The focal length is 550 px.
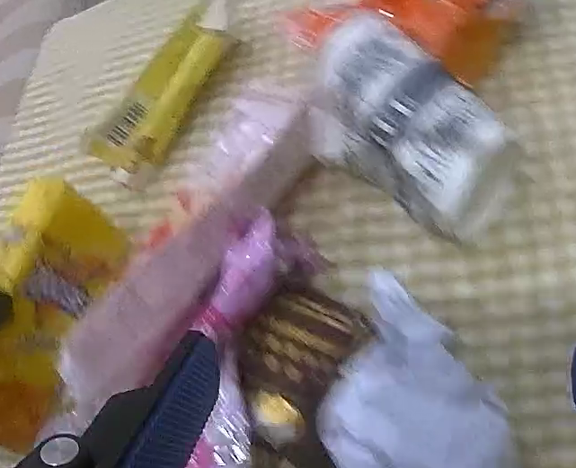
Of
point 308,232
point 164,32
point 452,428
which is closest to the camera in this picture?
point 452,428

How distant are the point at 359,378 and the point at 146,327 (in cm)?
8.6

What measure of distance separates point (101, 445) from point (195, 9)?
278 millimetres

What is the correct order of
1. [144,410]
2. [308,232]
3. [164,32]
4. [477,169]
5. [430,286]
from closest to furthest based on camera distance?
[144,410]
[477,169]
[430,286]
[308,232]
[164,32]

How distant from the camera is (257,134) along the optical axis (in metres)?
0.239

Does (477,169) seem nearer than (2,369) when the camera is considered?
Yes

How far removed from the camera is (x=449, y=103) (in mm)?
190

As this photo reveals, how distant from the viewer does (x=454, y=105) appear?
0.622 feet

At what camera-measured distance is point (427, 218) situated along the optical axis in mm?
219

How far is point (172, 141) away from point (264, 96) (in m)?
0.101

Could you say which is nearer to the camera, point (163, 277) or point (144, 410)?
point (144, 410)

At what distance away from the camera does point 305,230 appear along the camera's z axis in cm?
26.3

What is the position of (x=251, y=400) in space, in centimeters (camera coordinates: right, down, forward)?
(-1.6, 6.6, 21.3)

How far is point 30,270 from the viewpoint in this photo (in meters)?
0.232

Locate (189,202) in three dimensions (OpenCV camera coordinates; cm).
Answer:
(-4.2, -1.3, 23.3)

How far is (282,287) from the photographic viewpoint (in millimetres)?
232

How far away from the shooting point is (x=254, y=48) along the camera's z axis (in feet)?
1.081

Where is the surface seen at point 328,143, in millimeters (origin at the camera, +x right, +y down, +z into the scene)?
(17, -40, 241)

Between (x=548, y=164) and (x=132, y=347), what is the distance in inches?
7.41

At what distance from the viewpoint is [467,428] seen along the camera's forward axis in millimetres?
144

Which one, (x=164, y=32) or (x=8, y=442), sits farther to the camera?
(x=164, y=32)

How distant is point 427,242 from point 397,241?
0.014 meters

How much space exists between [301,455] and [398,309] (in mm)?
67
